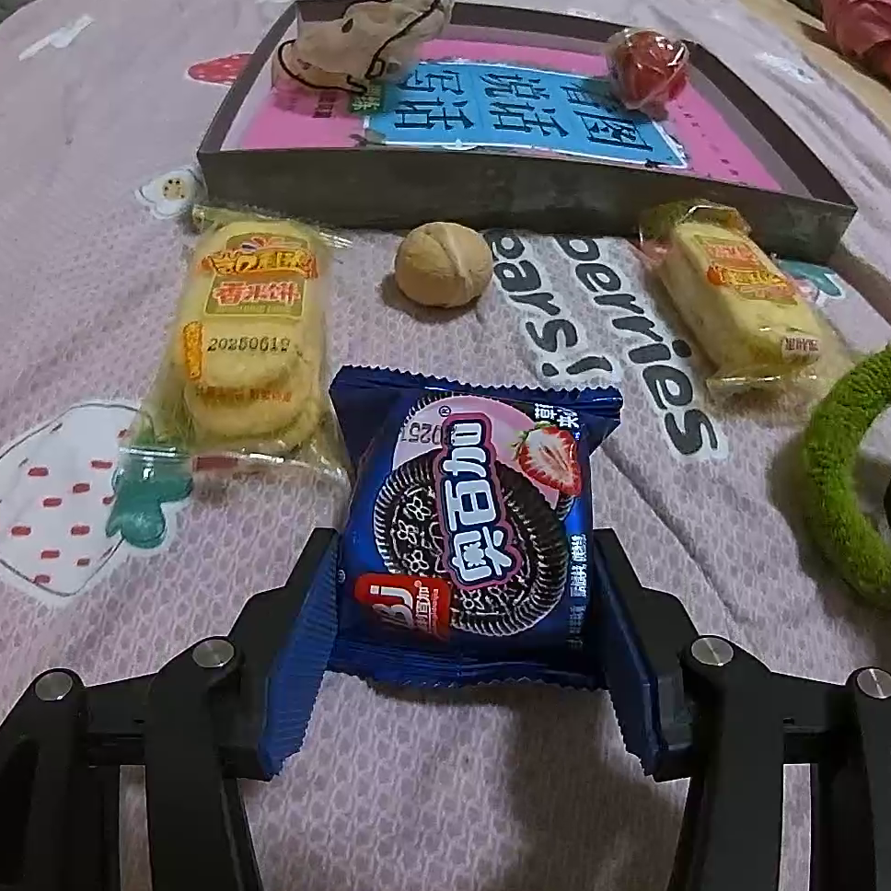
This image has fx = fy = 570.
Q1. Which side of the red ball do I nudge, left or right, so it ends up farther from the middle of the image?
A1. left

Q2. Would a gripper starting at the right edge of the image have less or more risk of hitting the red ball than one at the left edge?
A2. more

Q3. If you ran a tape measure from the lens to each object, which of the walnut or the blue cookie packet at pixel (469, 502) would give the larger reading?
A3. the walnut

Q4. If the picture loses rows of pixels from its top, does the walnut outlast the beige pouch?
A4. yes

